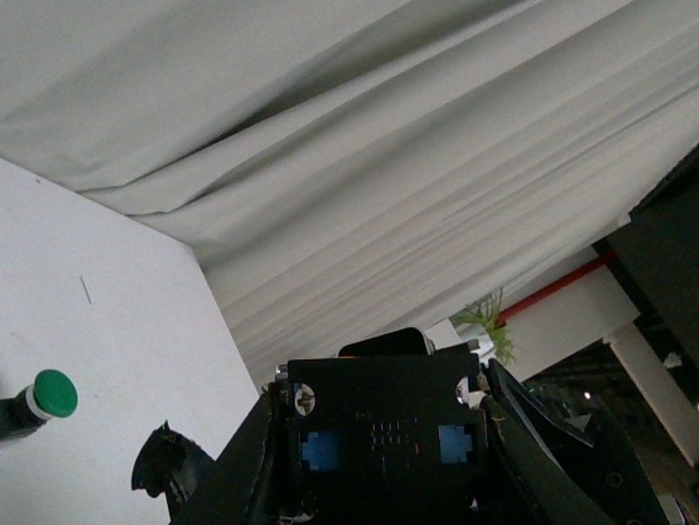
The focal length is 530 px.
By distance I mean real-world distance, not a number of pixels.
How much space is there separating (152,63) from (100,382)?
0.336m

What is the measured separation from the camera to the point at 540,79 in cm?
92.0

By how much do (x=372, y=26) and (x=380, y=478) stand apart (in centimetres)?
64.8

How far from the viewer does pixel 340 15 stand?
603 mm

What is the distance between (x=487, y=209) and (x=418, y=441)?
1290mm

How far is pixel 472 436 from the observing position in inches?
3.37

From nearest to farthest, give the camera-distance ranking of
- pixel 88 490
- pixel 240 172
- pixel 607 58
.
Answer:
pixel 88 490, pixel 240 172, pixel 607 58

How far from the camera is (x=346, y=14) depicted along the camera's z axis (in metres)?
0.603

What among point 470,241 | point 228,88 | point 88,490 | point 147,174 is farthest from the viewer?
point 470,241

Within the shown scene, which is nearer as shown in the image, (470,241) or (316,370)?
(316,370)

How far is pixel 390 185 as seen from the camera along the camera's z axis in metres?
0.991

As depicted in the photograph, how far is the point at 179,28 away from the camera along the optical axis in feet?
1.708

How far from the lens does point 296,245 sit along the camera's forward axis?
103.9 cm

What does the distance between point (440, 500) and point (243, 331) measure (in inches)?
48.42

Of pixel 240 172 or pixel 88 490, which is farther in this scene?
pixel 240 172

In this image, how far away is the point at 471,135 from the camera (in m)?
0.952

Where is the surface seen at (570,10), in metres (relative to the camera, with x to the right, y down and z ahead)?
(0.306, -0.350, 0.764)

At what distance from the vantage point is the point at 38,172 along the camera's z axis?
0.613 metres

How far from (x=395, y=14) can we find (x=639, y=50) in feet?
1.719

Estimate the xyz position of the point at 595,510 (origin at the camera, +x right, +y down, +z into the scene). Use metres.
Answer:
(0.033, 0.033, 0.071)

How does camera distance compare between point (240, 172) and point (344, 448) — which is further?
point (240, 172)

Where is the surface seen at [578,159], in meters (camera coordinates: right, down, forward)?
(0.555, -0.249, 1.328)

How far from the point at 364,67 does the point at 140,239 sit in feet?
1.376
